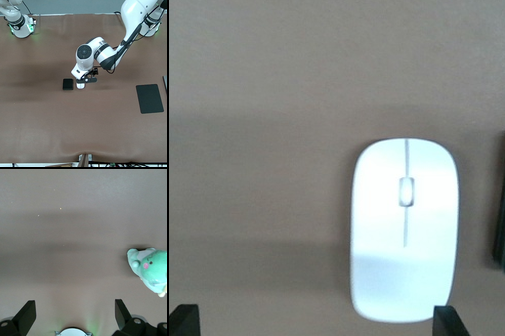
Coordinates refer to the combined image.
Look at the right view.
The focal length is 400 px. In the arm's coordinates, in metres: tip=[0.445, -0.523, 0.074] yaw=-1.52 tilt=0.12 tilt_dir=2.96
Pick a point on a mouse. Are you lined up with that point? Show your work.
Mouse: pixel (404, 228)
Where the gripper would land: (327, 253)
Gap right in the image ≈ 0.043 m
Gap up in the image ≈ 0.023 m
Image right, in the arm's axes = (cos(yaw), sin(yaw)) = (cos(-1.52), sin(-1.52)) = (0.051, -0.999)
Image up, in the arm's axes = (-sin(yaw), cos(yaw)) = (0.999, 0.051)
Move = gap right × image right + gap up × image up = 0.043 × (0.051, -0.999) + 0.023 × (0.999, 0.051) = (0.025, -0.042) m
New position = tip + move = (0.445, -0.523) + (0.025, -0.042) = (0.470, -0.565) m
Length of the move = √(0.025² + (-0.042)²) = 0.049 m
Lined up (within 0.02 m)? 0.049 ≥ 0.02, so no
